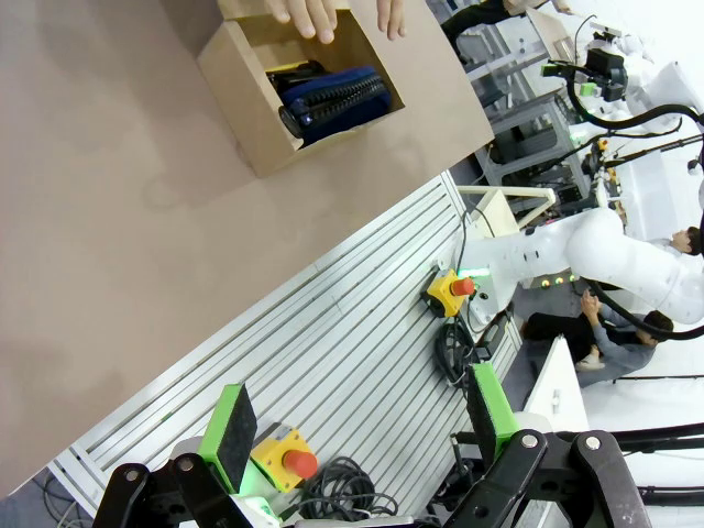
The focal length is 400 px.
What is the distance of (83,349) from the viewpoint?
1.036 feet

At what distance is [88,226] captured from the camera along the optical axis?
335 mm

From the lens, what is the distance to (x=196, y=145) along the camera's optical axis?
42.8cm

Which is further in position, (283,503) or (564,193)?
(564,193)

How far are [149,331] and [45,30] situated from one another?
1.239 feet

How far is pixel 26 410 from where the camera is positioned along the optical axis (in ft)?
0.866

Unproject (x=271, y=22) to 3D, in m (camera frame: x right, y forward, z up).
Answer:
(-0.108, 0.447, 0.324)

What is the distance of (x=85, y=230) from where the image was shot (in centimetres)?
33.2

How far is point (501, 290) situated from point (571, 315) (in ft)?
8.027

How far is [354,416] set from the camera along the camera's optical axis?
0.697 meters

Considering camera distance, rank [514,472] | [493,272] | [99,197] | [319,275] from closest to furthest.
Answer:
[514,472]
[99,197]
[319,275]
[493,272]

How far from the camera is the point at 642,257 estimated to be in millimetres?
619

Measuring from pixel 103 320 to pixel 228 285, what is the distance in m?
0.146

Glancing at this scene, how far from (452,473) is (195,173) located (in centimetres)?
85.7

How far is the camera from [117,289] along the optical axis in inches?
13.73

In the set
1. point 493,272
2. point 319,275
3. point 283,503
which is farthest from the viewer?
point 493,272

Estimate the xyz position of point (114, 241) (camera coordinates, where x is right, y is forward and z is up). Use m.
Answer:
(-0.240, 0.353, 0.029)

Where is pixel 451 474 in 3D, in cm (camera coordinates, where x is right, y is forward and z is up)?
(23.7, 86.2, -49.5)

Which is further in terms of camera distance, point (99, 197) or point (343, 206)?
point (343, 206)

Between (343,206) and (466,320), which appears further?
(466,320)

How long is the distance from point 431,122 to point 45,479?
106.7cm

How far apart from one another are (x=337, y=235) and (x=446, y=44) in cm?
67.2

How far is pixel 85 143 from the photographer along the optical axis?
1.109ft
